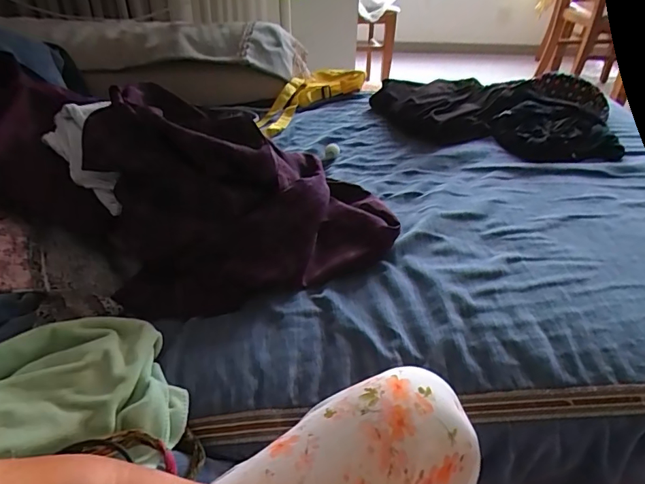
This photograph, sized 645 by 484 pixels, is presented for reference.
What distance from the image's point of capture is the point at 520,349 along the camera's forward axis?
1.616 ft

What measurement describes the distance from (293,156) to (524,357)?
0.410m

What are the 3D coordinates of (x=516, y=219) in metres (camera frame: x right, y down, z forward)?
(0.298, -0.035, 0.700)

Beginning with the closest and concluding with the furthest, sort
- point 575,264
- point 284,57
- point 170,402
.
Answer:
point 170,402 < point 575,264 < point 284,57

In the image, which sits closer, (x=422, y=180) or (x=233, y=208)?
(x=233, y=208)

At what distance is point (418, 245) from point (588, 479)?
32.3cm

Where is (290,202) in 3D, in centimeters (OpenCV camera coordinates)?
(-4.1, -4.9, 57.5)

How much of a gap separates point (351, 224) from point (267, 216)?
0.392ft

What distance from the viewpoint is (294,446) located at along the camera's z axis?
12.84 inches

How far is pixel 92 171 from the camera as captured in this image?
21.77 inches

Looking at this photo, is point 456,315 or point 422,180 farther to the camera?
point 422,180

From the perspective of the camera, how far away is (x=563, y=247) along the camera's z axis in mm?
639

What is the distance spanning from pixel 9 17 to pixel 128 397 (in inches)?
45.33

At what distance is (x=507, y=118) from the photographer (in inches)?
37.45

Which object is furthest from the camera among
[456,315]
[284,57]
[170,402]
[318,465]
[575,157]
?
[284,57]

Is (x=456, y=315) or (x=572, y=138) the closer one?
(x=456, y=315)

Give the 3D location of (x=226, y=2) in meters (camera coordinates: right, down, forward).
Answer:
(-0.337, -0.844, 1.605)

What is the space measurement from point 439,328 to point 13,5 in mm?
1231

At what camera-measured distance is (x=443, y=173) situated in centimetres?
82.1

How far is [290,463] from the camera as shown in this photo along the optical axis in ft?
1.040

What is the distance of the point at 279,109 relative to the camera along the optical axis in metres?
1.024

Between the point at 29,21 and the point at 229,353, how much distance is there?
1.118 m

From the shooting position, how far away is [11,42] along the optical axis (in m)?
0.804
